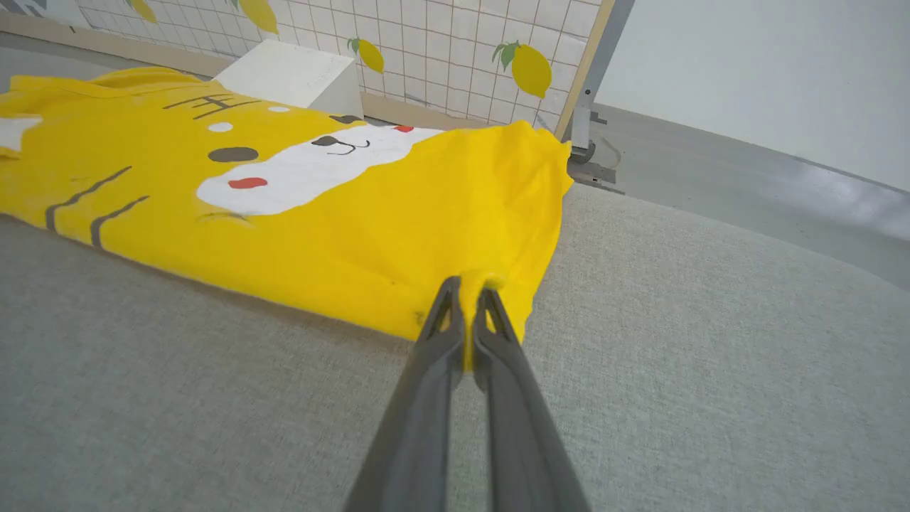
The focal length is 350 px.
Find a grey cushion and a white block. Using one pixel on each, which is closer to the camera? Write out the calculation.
Grey cushion: at (194, 397), depth ≈ 15.8 cm
White block: at (286, 73), depth ≈ 70.2 cm
Compare the depths: 15.8 < 70.2
Closer: grey cushion
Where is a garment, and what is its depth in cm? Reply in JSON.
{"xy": [317, 210], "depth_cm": 20.8}
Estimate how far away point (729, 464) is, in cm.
16.6
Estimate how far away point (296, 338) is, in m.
0.177
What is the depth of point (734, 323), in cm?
21.5
